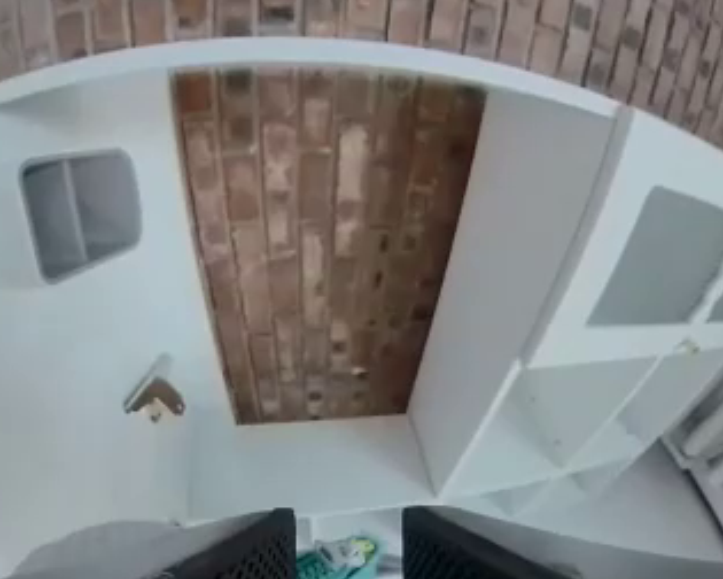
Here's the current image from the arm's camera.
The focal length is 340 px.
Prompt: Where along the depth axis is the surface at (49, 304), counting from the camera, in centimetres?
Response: approximately 25.7 centimetres

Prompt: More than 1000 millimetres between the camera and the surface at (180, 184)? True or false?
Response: false

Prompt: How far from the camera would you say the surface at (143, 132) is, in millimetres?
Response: approximately 392 millimetres

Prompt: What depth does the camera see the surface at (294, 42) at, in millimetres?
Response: approximately 204 millimetres

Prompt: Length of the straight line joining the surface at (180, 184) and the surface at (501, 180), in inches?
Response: approximately 17.4 inches

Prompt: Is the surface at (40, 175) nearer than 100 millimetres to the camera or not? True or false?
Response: false

